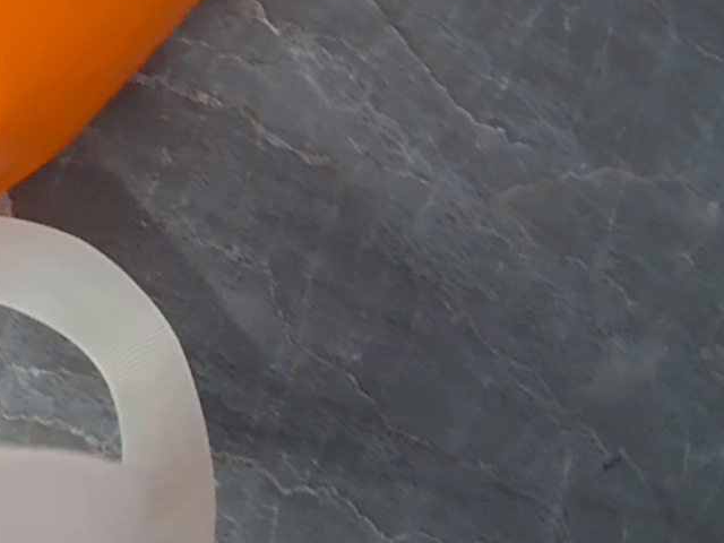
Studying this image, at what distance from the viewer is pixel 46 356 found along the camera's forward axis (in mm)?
170

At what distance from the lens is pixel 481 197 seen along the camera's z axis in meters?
0.213

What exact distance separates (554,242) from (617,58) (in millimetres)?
50

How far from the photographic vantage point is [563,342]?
8.72 inches

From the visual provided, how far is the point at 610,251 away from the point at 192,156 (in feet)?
0.366

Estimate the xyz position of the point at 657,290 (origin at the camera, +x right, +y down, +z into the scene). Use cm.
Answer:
(7.1, 0.3, 23.2)

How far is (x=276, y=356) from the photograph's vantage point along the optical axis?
0.192 meters

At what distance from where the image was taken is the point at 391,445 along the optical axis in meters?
0.203

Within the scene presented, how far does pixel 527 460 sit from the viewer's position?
0.712ft

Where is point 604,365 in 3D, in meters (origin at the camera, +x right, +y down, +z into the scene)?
(0.057, 0.021, 0.226)

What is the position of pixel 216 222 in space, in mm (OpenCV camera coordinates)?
(-36, -11, 186)

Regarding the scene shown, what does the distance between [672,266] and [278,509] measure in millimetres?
120

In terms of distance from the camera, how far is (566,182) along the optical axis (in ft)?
0.730

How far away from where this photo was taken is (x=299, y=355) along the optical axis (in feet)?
0.637

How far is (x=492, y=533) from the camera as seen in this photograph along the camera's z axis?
0.700 ft
